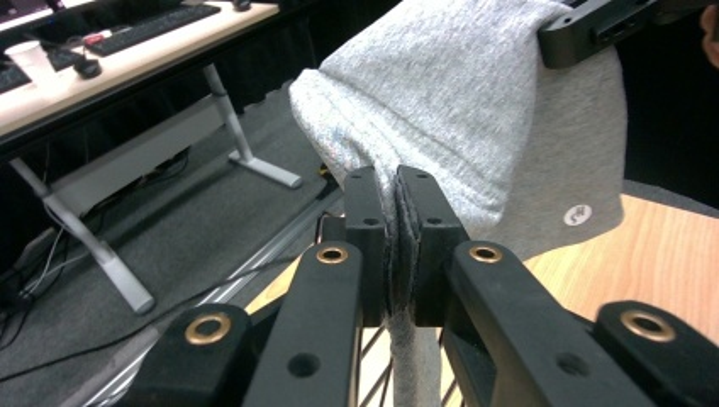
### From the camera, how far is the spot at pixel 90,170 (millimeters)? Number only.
1308

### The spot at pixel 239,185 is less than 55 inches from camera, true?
no

